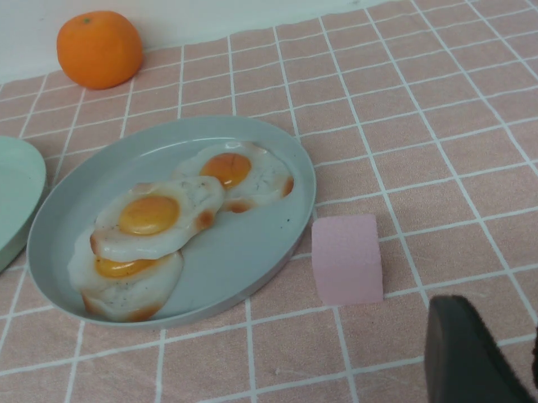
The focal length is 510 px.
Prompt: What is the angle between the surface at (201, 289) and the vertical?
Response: around 89°

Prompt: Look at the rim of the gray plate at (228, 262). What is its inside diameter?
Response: around 17.3 centimetres

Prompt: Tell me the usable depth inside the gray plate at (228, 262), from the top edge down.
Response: around 1.6 centimetres

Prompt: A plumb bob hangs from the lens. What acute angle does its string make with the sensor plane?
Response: around 42°

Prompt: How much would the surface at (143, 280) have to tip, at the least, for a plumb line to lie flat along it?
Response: around 88°

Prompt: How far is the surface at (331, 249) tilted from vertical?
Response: around 77°

